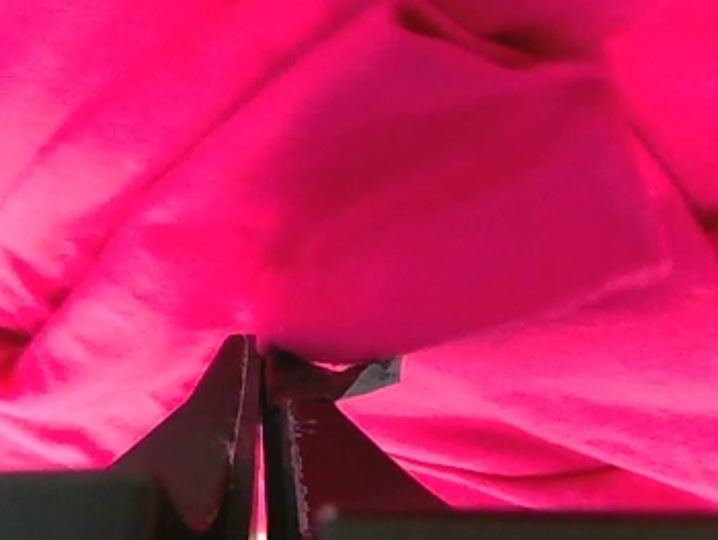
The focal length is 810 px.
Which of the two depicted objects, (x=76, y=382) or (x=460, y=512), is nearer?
(x=460, y=512)

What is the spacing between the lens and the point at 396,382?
0.523 ft

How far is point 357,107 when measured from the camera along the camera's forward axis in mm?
116

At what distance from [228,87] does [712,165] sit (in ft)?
0.235

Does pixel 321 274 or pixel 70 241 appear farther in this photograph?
pixel 70 241

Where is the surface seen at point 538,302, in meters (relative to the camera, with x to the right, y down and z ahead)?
(0.027, 0.005, 0.125)

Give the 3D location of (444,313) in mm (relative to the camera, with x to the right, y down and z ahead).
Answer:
(13, 7, 131)

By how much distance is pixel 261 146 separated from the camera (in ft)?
0.415

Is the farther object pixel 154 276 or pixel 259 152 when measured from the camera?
pixel 154 276

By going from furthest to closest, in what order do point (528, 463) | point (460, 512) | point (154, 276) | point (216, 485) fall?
point (528, 463) > point (154, 276) > point (216, 485) > point (460, 512)

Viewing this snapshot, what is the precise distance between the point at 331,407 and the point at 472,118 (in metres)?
0.044

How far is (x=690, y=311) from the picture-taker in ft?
0.415

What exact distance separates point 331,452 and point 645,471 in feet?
0.278

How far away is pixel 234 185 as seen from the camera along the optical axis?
0.134 m

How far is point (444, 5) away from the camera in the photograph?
10.7 centimetres

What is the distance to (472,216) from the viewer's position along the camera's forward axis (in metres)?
0.121

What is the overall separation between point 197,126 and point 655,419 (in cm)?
9.3

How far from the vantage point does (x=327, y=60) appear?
0.113 m

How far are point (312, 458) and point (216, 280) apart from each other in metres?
0.068

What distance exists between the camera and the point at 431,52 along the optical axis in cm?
10.7

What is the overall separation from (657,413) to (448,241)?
0.051 metres

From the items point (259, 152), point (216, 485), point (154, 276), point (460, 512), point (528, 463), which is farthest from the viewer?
point (528, 463)

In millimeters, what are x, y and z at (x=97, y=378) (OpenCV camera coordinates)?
(-61, 25, 183)
